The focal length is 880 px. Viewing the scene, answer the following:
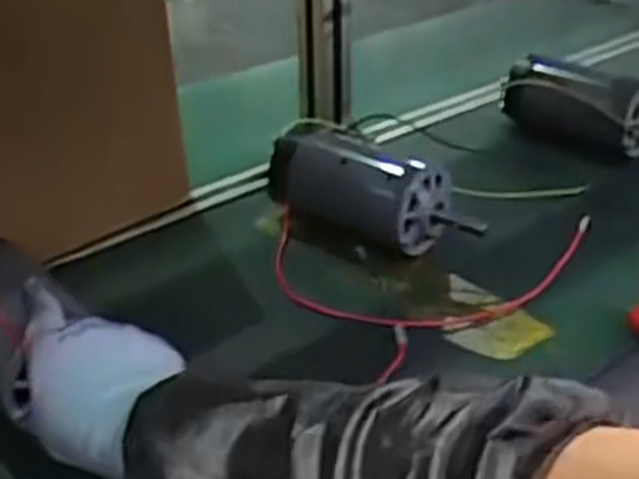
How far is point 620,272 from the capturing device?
2.433 feet

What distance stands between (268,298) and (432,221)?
0.503 feet

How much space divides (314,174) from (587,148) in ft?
1.028

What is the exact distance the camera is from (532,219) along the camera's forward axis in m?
0.861

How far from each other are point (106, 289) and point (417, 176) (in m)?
0.282

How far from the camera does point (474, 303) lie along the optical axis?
2.287 ft

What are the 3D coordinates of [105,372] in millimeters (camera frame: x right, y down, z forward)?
(-116, 72, 477)

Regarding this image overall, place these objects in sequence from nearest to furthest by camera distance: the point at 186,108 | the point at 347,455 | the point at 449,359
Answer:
the point at 347,455 → the point at 449,359 → the point at 186,108

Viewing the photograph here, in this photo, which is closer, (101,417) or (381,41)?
(101,417)

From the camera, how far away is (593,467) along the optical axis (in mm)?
299

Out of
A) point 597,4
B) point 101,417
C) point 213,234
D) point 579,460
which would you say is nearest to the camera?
point 579,460

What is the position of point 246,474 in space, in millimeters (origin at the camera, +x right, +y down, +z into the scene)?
(-32, 105, 393)

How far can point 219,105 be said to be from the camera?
1.182 meters

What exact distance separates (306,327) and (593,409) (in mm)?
368

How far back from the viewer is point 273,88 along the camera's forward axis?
44.53 inches

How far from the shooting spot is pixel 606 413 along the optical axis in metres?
0.333

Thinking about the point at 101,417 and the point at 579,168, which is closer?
the point at 101,417

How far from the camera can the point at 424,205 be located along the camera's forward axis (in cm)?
74.5

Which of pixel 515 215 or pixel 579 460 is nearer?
pixel 579 460

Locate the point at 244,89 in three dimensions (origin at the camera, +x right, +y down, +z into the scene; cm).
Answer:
(-10.1, -20.0, 117.6)

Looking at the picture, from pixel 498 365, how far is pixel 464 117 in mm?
471

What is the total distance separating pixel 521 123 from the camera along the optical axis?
3.334 ft

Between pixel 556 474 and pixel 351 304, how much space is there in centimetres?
39.5
